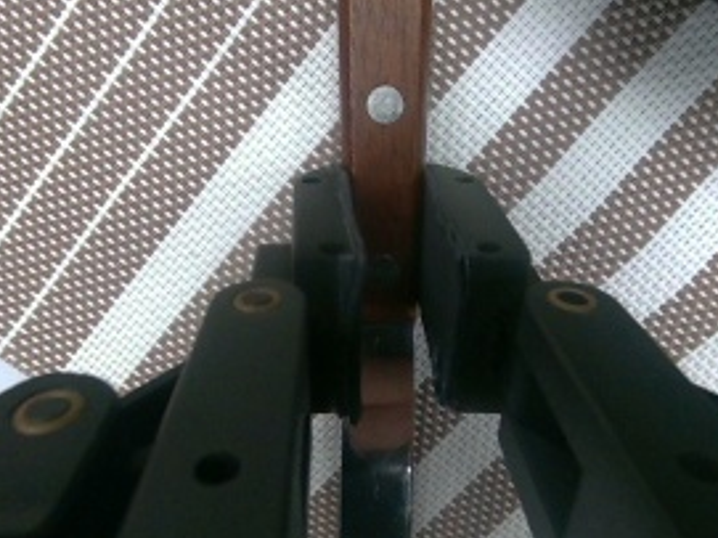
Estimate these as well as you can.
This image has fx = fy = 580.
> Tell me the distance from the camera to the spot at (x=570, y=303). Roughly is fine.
78 mm.
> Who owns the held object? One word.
Unknown
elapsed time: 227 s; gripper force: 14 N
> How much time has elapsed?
227 s
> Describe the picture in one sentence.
Black gripper jaws close around a long brown and black object with a silver dot, above a brown and white striped woven surface.
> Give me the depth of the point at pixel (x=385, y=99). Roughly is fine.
88 mm.
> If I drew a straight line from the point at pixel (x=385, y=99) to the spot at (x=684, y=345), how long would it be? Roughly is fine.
74 mm.
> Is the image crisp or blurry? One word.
Blurry
